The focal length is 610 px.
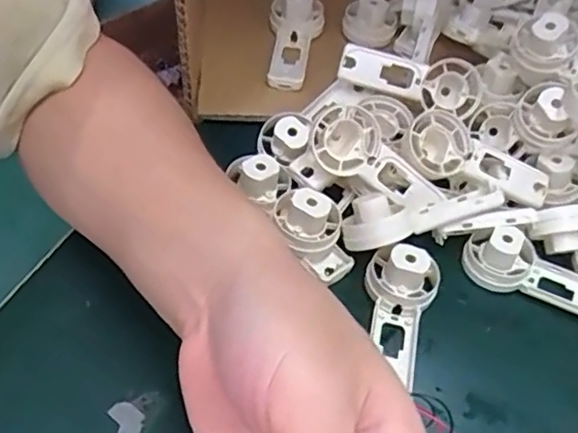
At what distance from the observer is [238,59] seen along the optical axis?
1.940 ft

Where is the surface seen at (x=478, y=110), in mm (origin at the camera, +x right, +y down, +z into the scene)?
(124, -69, 396)

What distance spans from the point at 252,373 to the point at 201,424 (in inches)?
2.16

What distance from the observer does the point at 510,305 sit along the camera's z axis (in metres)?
0.34

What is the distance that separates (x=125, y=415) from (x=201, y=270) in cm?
10.9

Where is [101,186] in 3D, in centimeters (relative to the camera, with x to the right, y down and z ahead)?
(-8.5, -1.4, 28.4)

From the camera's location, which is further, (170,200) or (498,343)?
(498,343)

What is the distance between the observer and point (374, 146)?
350 millimetres

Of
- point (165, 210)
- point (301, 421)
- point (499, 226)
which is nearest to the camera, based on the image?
point (301, 421)

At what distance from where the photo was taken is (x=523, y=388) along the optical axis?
31.1cm

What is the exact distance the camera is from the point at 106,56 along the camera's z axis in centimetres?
33.5

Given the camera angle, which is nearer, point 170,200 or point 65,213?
point 170,200

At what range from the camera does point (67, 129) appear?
0.990ft

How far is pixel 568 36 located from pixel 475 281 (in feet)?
0.55

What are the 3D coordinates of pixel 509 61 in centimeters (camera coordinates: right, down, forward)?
(14.6, -10.3, 40.3)

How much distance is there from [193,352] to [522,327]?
0.20 metres

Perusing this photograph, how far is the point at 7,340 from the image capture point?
0.30 meters

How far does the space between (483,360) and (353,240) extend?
0.09 metres

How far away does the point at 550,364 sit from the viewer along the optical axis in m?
0.32

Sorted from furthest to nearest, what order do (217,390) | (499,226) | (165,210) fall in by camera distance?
(499,226)
(165,210)
(217,390)

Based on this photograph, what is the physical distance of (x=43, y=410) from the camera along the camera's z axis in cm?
28.5

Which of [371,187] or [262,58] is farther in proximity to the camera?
[262,58]

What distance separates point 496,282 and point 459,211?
0.151 ft
